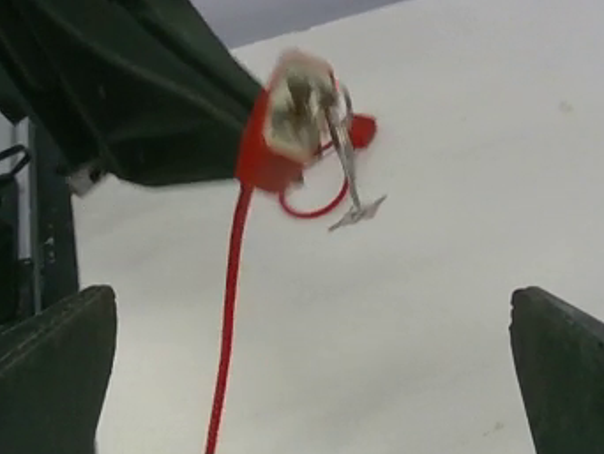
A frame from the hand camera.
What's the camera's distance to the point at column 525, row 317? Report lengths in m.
Roughly 0.138 m
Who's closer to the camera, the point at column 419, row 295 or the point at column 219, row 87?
The point at column 219, row 87
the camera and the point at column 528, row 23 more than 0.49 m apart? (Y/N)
Y
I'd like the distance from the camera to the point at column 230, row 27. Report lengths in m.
Roughly 0.898 m
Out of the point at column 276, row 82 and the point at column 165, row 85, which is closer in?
The point at column 276, row 82
